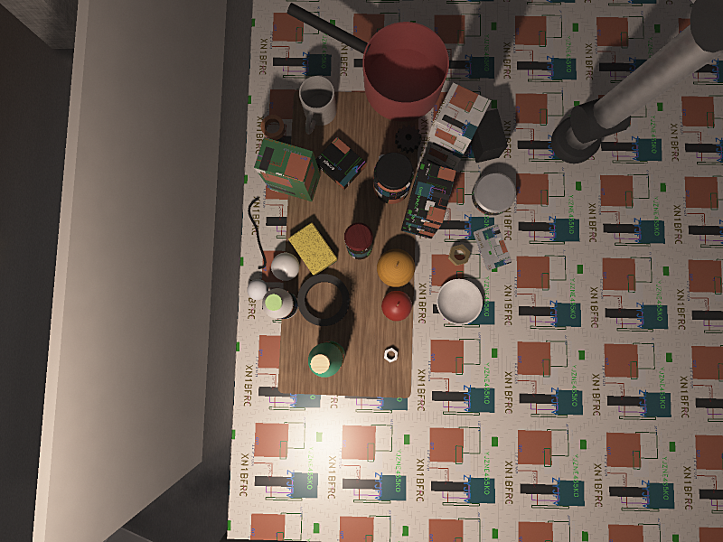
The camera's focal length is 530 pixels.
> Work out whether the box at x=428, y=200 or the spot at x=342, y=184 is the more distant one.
spot at x=342, y=184
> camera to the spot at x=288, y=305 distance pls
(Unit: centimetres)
98.5
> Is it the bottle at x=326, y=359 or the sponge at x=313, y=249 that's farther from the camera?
sponge
